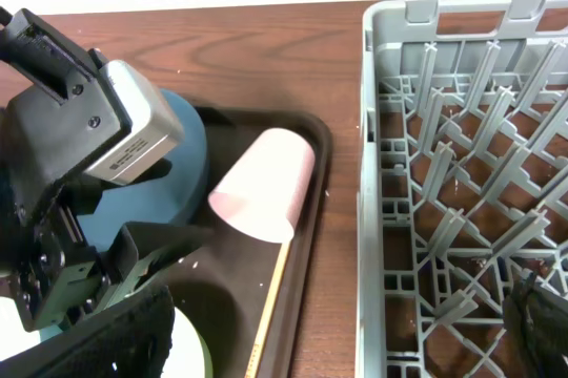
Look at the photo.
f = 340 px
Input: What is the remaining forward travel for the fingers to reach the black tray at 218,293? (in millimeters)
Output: Something like 158 millimeters.
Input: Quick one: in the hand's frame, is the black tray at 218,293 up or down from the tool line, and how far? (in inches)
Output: The gripper should go 5.3 inches down.
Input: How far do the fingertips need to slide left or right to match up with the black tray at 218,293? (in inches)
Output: That's 4.0 inches to the left.
